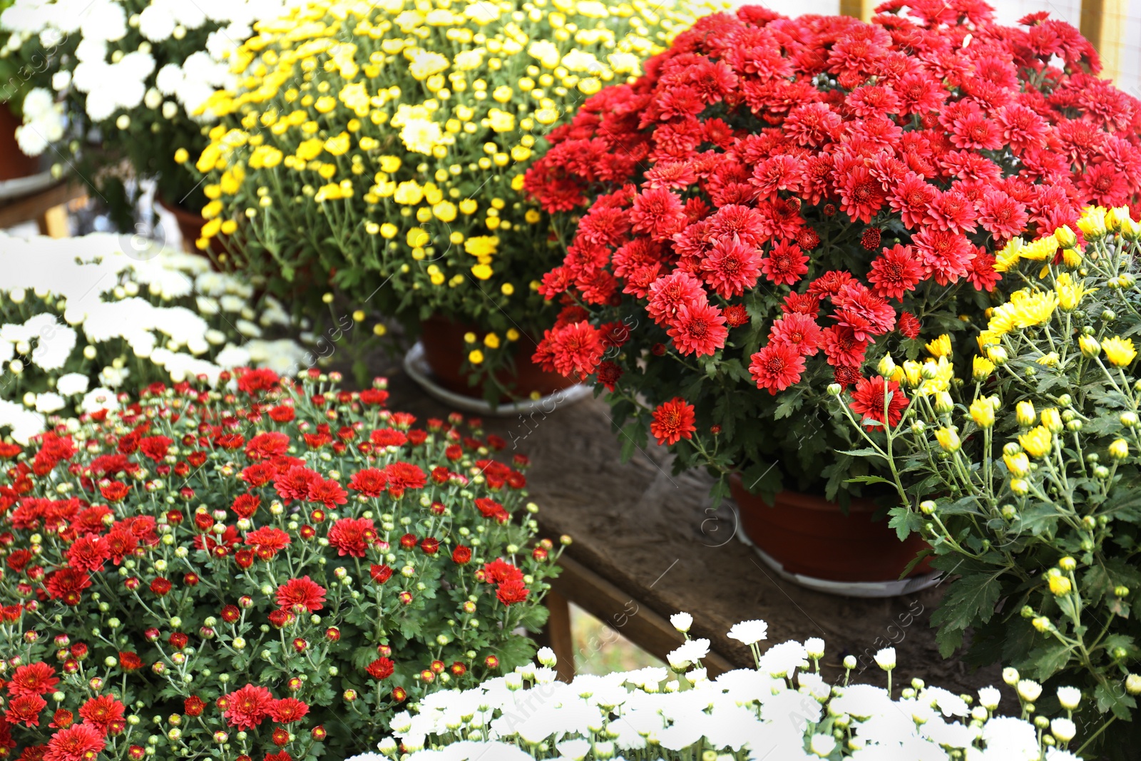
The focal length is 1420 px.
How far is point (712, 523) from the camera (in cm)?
134.5
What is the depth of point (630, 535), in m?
1.345
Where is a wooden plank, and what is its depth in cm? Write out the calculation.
Location: (625, 614)
Edges: (560, 575), (724, 671)
Span in the image = √((724 - 560)² + (671 - 575)²) = 190 px
True span ≈ 17.4 cm
Depth = focal length × true span / span in the image = 1420 × 17.4 / 190 = 130.0 cm
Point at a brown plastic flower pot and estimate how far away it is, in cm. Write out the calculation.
Location: (827, 538)
Edges: (741, 513), (930, 568)
Span in the image = √((930 - 741)² + (568 - 513)²) = 197 px
True span ≈ 16.7 cm
Depth = focal length × true span / span in the image = 1420 × 16.7 / 197 = 120.4 cm
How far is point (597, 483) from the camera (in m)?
1.431
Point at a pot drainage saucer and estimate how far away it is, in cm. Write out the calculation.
Location: (844, 587)
Edges: (737, 536), (938, 582)
Span in the image = √((938 - 737)² + (582 - 536)²) = 206 px
True span ≈ 17.8 cm
Depth = focal length × true span / span in the image = 1420 × 17.8 / 206 = 122.7 cm
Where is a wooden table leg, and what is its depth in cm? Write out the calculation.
Location: (559, 635)
Edges: (553, 590), (566, 681)
Span in the image = √((566 - 553)² + (681 - 590)²) = 92 px
True span ≈ 9.3 cm
Depth = focal length × true span / span in the image = 1420 × 9.3 / 92 = 143.5 cm
